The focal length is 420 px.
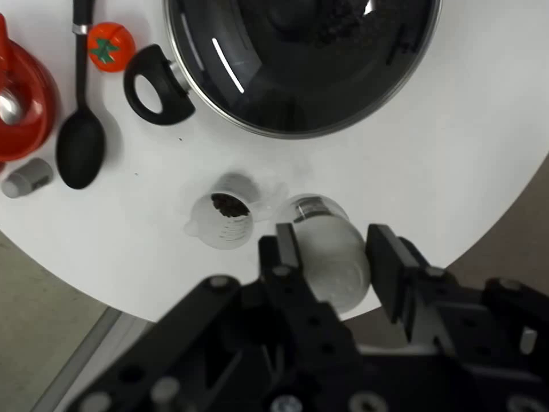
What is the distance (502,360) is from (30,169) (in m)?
0.67

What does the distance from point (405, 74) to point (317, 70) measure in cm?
13.4

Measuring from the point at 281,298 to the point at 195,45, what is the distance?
18.32 inches

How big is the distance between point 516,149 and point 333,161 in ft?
0.71

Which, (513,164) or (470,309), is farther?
(513,164)

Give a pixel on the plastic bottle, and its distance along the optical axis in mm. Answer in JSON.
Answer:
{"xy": [330, 257], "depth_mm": 154}

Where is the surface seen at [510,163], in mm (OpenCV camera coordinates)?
(287, -51, 527)

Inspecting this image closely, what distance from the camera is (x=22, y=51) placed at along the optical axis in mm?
524

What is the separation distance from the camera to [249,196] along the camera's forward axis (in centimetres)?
56.2

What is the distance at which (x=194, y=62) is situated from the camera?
47.0cm

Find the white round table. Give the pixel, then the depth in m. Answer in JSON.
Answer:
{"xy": [488, 115], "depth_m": 0.508}

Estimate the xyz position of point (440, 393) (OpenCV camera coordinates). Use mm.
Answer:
(34, 39, 89)

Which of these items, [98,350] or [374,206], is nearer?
[374,206]

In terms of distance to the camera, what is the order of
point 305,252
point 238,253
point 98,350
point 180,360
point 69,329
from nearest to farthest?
1. point 180,360
2. point 305,252
3. point 238,253
4. point 98,350
5. point 69,329

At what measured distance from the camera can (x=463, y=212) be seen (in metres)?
0.56

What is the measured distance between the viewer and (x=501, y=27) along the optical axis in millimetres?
469

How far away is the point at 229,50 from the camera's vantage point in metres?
0.52

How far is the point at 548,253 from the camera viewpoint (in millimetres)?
1499

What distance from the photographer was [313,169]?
56.7cm
